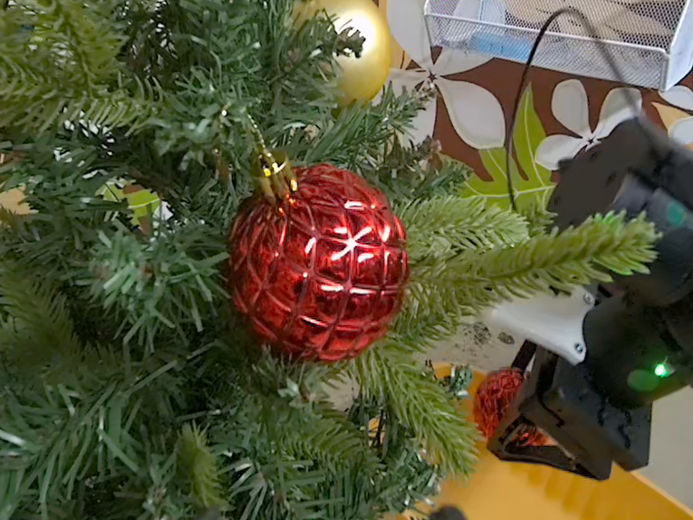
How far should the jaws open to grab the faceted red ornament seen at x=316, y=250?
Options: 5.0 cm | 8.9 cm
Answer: 5.0 cm
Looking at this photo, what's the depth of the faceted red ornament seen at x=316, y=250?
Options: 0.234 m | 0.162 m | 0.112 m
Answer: 0.162 m
